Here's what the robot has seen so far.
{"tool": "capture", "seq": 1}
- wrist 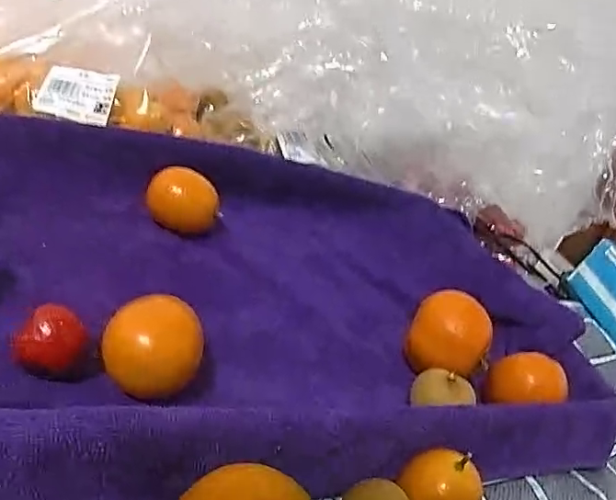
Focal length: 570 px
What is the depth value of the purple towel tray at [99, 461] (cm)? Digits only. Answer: 11.7
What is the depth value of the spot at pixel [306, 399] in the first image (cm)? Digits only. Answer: 20.6
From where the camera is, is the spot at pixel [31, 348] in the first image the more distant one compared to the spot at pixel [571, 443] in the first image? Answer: No
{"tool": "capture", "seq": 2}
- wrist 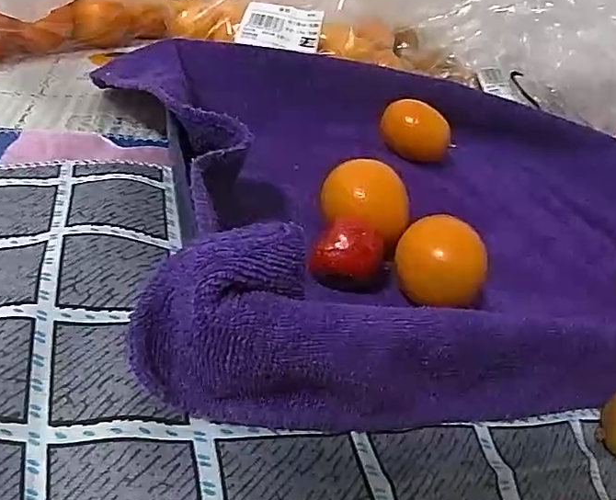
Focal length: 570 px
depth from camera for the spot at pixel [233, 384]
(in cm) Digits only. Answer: 12.6
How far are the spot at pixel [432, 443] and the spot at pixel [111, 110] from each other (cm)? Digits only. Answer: 22.2
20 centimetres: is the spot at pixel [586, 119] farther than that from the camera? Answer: Yes
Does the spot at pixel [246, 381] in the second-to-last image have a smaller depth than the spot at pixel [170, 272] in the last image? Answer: No
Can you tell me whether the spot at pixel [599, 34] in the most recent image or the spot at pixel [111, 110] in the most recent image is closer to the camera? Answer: spot at pixel [111, 110] in the most recent image
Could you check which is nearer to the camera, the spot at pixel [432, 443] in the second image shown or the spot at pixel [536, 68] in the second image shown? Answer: spot at pixel [432, 443] in the second image shown
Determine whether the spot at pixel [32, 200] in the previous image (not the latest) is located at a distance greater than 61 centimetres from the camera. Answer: No
